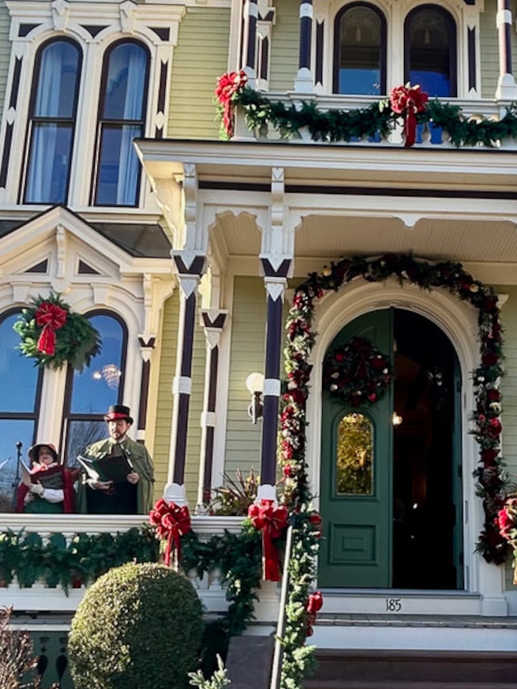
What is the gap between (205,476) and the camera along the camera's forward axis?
10.3m

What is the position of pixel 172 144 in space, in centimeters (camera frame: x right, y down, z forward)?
(-82, -195, 939)

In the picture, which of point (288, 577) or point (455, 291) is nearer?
point (288, 577)

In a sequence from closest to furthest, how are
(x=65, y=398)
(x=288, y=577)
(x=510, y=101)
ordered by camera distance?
(x=288, y=577) → (x=510, y=101) → (x=65, y=398)

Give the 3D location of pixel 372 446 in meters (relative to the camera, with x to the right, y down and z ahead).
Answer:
(1.34, 1.20, 10.83)

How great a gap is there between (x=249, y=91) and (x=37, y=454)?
439 centimetres

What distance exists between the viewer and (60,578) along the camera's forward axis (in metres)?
8.26

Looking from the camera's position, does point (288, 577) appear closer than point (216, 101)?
Yes

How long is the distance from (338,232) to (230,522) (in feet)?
12.2

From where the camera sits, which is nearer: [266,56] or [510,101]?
[510,101]

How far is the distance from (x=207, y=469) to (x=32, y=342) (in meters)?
2.72

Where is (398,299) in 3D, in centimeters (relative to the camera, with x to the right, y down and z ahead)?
(171, -54, 1125)

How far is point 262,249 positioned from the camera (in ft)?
31.7

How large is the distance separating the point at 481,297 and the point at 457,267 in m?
0.46

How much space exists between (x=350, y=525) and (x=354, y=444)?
0.95m

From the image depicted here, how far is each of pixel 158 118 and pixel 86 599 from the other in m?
7.21

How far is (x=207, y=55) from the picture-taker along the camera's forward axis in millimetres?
12695

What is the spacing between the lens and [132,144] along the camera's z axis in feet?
37.6

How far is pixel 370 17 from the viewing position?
12.5 metres

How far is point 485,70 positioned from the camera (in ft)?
39.9

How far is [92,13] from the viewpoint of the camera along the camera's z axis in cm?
1298

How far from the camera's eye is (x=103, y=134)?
41.5ft

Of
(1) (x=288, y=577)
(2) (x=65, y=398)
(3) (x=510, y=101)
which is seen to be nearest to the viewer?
(1) (x=288, y=577)
